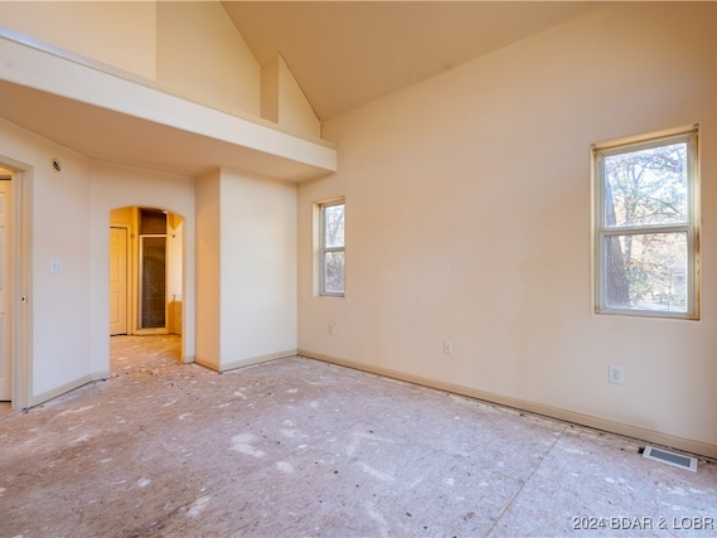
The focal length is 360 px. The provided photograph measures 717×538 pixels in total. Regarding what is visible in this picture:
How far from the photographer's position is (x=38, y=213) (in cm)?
314

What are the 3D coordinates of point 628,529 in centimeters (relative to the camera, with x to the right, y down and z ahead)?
(127, 123, 176)

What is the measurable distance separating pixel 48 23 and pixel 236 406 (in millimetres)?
3471

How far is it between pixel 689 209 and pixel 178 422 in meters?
4.01

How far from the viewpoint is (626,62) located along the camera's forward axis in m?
2.68

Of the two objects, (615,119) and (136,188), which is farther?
(136,188)

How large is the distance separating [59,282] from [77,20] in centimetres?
230

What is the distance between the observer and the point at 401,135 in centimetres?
396

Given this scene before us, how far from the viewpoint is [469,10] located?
10.3 ft

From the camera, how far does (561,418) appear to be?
116 inches

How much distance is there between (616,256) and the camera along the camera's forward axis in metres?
2.82

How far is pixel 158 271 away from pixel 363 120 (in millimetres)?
4972

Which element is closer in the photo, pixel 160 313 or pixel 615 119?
pixel 615 119

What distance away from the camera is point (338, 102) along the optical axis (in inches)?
174

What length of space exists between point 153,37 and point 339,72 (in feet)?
6.26

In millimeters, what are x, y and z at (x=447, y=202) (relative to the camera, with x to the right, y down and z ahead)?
(873, -655, 3602)

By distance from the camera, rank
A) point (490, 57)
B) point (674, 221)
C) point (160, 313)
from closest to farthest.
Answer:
point (674, 221) < point (490, 57) < point (160, 313)

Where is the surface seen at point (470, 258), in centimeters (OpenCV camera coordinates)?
(105, -9, 345)

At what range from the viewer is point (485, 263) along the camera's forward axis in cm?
336

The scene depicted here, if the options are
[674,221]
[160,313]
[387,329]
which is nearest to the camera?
[674,221]

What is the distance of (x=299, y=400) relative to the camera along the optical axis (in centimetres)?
337

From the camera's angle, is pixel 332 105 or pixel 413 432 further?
pixel 332 105

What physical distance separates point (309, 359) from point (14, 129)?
12.3ft
